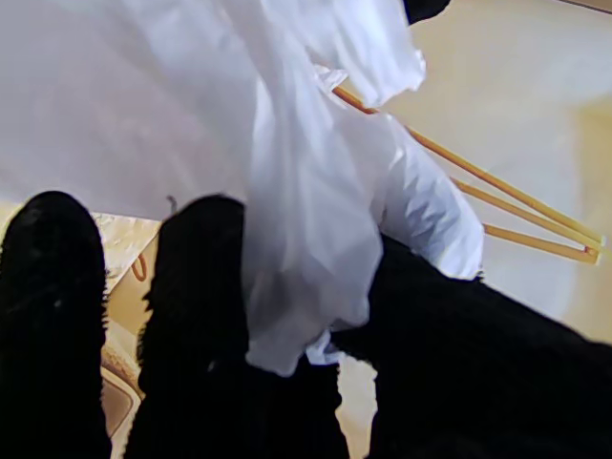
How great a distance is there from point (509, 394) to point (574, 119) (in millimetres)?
592

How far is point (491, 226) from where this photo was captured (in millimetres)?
526

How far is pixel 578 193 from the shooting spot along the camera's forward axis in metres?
0.536

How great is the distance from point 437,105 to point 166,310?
55.5cm

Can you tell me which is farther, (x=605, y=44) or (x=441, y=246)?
(x=605, y=44)

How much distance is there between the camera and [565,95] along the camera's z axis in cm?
57.7

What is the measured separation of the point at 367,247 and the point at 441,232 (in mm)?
23

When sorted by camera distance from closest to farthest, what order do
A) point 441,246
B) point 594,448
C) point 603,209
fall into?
point 594,448 → point 441,246 → point 603,209

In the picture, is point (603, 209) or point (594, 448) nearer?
point (594, 448)

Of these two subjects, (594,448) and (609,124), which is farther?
(609,124)

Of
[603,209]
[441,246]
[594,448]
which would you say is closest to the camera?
[594,448]

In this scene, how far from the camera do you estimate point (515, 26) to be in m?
0.619

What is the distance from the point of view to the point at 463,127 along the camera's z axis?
0.575m

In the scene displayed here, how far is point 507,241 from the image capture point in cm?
52.0

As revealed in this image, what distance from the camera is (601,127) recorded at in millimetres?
561

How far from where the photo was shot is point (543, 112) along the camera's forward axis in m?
0.573

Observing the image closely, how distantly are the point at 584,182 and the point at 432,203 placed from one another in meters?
0.518

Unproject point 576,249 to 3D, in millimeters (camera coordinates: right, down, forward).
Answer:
(267, 19, 512)

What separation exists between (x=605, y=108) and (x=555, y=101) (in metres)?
0.054

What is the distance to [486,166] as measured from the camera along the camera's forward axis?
554 millimetres

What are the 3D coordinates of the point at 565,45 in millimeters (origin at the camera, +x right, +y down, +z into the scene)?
(306, -217, 601)

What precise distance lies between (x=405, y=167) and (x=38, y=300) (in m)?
0.068

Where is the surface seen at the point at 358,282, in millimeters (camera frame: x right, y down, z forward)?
(8, 8, 80)
